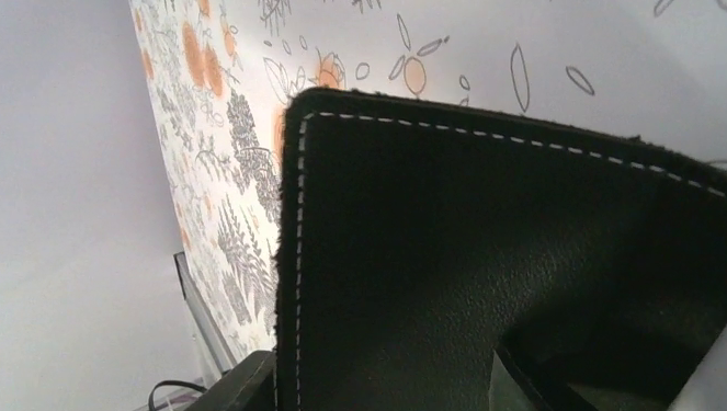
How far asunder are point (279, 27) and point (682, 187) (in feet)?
0.515

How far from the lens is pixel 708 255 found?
0.225ft

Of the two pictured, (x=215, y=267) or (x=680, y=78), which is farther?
(x=215, y=267)

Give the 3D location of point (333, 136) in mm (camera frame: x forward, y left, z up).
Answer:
(74, 5, 11)

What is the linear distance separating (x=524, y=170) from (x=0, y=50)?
21.36 inches

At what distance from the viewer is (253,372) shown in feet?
0.266

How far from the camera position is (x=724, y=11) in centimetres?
6.2

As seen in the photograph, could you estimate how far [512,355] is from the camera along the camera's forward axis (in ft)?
0.276

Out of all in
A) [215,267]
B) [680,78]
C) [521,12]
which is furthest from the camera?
[215,267]

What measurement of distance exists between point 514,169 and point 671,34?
30 mm

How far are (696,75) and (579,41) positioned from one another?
0.81 inches

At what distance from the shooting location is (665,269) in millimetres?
74

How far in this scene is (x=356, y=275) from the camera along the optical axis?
0.272 ft

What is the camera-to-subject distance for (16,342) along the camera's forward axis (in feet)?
2.002

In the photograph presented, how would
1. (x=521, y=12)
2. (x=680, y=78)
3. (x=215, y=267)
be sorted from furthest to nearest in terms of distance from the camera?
(x=215, y=267), (x=521, y=12), (x=680, y=78)

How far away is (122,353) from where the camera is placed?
710 mm

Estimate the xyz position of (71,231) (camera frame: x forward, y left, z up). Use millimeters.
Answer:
(577, 349, -32)

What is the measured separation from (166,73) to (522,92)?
368 millimetres

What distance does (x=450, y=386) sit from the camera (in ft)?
0.299

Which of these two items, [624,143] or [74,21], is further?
[74,21]

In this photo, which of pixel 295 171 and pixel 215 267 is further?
pixel 215 267

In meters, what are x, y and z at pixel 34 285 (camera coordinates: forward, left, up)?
(0.585, 0.399, -0.097)

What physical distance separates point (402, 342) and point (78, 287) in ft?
2.150
